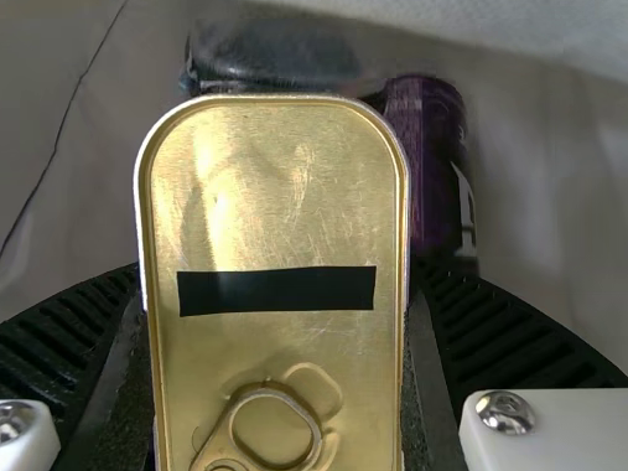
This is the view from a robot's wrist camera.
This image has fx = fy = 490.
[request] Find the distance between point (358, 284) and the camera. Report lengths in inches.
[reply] Roughly 4.0 in.
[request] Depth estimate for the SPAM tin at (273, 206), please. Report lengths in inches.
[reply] It's about 3.9 in away.
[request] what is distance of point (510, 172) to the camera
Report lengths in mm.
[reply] The camera is 266 mm from point (510, 172).
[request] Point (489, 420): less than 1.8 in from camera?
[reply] No.
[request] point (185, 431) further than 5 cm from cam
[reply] Yes.
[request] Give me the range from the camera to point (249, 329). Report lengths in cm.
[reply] 10.1 cm from the camera.
